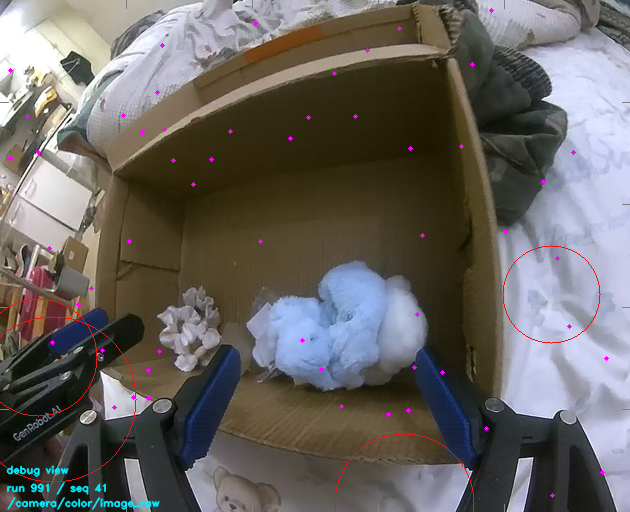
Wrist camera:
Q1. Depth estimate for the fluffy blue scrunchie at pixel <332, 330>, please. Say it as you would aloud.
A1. Fourteen centimetres.

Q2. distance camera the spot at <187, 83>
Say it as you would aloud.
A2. Twenty-nine centimetres.

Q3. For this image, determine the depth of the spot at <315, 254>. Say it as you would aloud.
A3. Twenty-two centimetres.

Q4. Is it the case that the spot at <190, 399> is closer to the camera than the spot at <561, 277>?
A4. Yes.

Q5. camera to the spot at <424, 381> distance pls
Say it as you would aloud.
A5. Nine centimetres.

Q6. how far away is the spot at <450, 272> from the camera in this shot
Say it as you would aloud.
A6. Eighteen centimetres.

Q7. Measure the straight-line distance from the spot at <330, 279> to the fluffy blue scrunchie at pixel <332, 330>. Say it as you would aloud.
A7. Four centimetres.

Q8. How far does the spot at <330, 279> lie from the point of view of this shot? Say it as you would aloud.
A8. Seventeen centimetres.

